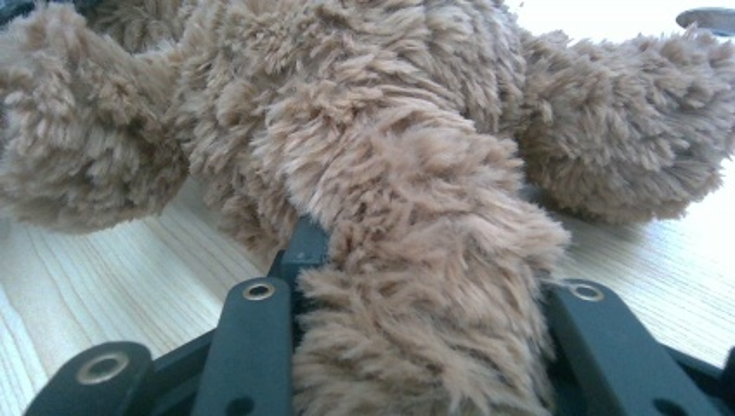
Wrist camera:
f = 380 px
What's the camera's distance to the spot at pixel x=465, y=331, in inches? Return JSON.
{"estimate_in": 2.4}

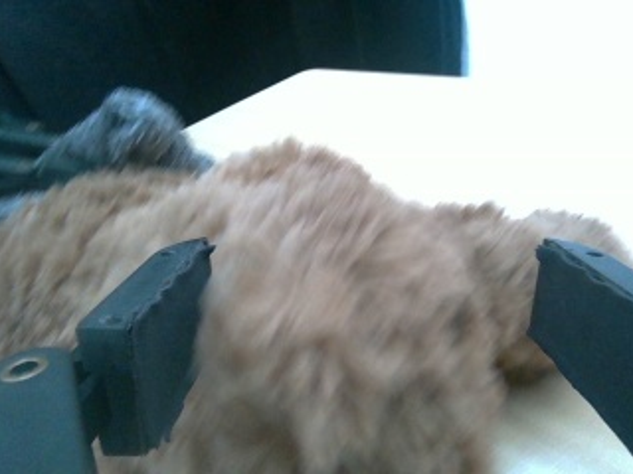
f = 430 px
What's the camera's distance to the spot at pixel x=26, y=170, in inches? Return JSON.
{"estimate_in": 8.3}

